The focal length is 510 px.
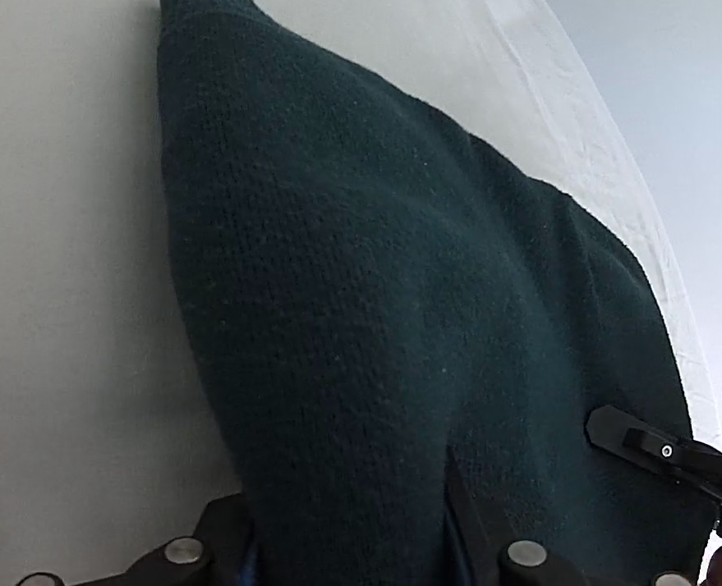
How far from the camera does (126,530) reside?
92 mm

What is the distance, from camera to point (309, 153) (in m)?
0.135

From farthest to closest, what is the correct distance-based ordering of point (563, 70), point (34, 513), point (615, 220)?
point (563, 70) > point (615, 220) > point (34, 513)

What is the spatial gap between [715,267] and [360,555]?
1.357m

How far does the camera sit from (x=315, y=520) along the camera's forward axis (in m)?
0.087

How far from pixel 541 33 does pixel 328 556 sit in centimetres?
64.8

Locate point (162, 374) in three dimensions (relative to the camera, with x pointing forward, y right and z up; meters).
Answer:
(0.114, -0.048, -0.019)

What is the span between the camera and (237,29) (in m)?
0.145

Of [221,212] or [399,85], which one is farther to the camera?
[399,85]

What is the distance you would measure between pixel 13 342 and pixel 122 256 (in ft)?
0.120

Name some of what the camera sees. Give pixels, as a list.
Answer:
- dark green knitted garment (369,284)

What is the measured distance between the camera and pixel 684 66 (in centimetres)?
111.6

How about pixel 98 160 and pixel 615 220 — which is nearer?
pixel 98 160

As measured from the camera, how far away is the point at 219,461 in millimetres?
114

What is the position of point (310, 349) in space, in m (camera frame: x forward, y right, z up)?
(0.101, -0.010, -0.011)

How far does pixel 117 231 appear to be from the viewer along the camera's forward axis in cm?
11.9

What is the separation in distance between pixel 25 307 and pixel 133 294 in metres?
0.028

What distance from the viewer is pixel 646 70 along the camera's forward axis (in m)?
1.205
